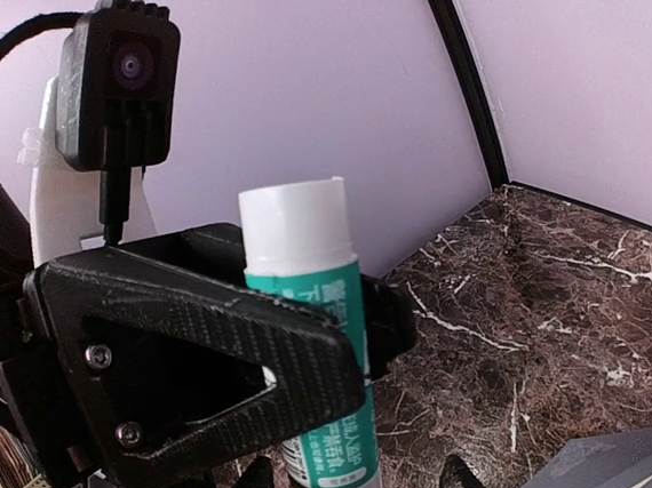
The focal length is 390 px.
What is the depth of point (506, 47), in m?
0.532
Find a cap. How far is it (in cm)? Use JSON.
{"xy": [295, 233], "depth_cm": 7.1}
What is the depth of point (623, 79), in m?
0.391
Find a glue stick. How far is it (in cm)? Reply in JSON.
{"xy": [301, 257], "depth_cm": 7.2}
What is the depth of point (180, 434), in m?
0.078
